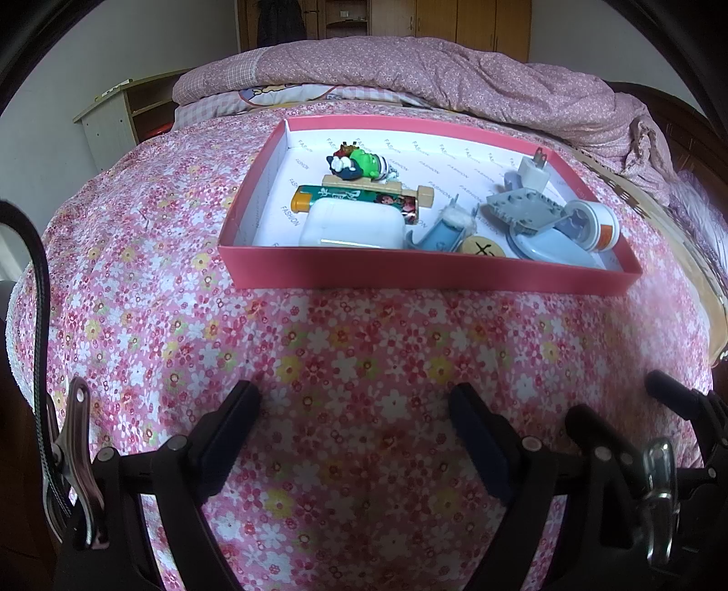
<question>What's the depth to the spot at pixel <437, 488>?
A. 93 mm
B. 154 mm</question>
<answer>A</answer>
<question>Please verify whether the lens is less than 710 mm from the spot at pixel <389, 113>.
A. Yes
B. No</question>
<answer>A</answer>
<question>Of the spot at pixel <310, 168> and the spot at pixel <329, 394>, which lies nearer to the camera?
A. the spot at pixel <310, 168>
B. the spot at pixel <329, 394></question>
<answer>B</answer>
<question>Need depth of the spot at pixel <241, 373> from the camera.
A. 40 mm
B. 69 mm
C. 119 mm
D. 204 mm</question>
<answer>C</answer>
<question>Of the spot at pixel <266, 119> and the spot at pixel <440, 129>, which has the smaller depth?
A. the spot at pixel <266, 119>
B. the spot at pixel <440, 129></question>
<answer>B</answer>
